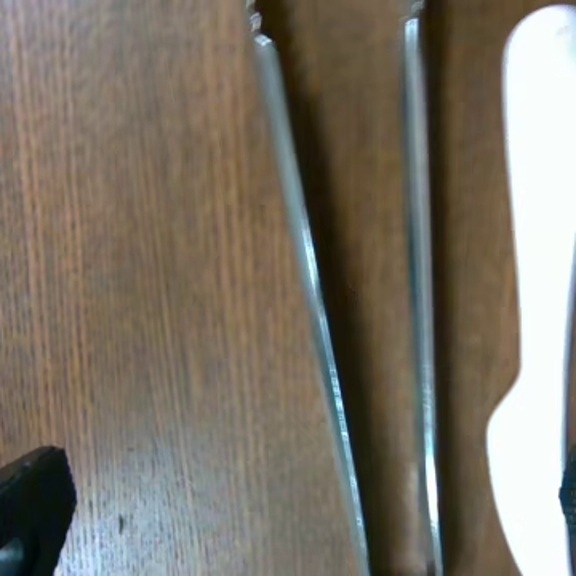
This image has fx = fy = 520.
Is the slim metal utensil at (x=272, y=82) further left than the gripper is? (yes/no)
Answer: yes
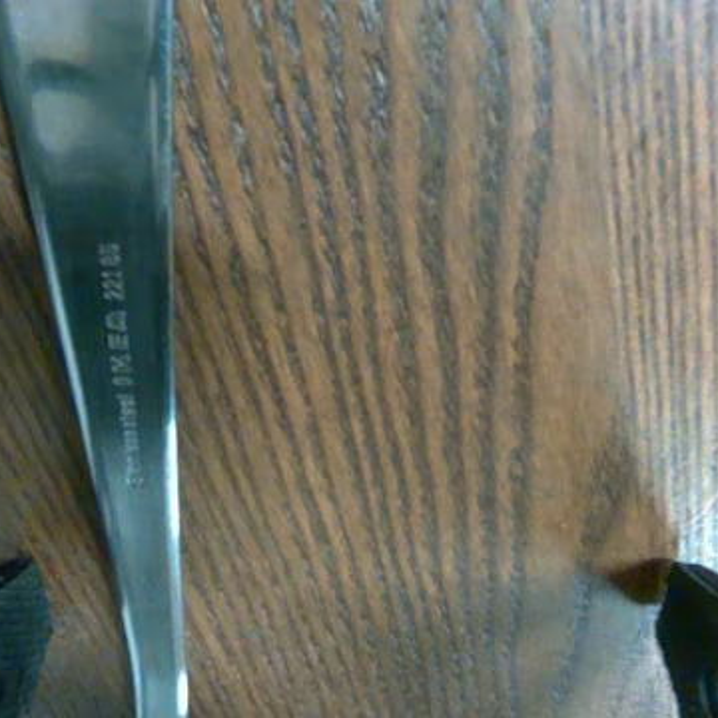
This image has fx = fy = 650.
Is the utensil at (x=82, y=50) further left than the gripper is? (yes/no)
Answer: yes
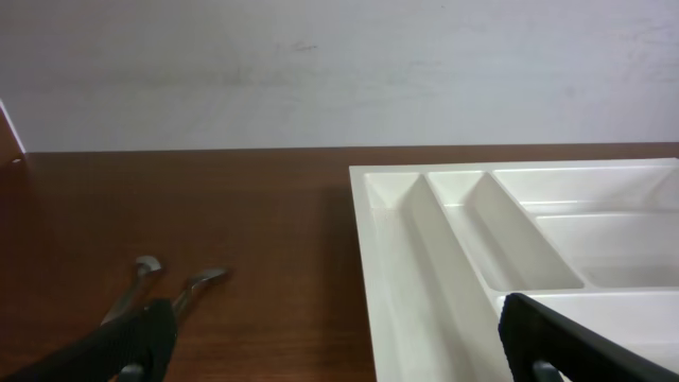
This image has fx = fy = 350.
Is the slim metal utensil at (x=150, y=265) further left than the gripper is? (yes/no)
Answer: yes
